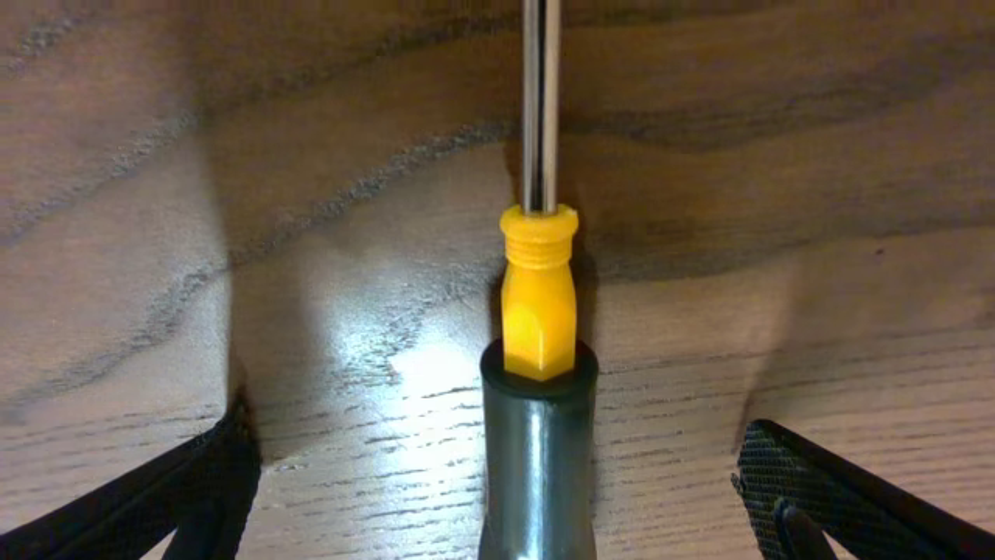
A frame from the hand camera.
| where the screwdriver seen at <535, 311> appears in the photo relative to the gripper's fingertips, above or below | above |
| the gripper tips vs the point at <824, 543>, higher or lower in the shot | higher |
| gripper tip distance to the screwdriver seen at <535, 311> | 4.0 cm |
